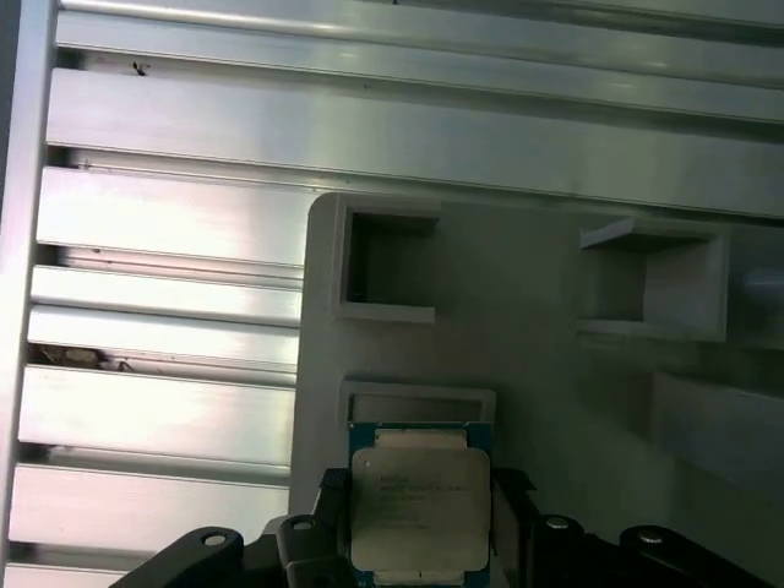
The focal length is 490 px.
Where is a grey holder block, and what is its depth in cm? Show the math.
Location: (657, 272)
Endpoints: (590, 276), (727, 281)
Span in the image = √((727 − 590)² + (281 − 276)²) = 137 px
Physical span ≈ 4.7 cm
Depth = focal length × physical span / span in the image = 490 × 4.7 / 137 = 16.8 cm
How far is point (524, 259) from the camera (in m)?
0.19
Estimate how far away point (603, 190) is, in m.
0.20
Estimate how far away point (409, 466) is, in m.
0.15
